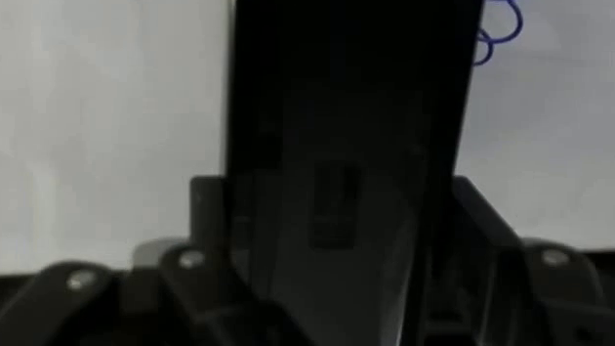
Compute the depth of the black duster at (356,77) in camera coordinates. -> 0.140 metres
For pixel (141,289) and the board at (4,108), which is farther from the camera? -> the board at (4,108)
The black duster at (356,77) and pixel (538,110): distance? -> 0.145 metres
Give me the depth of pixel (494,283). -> 0.140 metres
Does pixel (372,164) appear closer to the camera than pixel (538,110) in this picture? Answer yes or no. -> yes
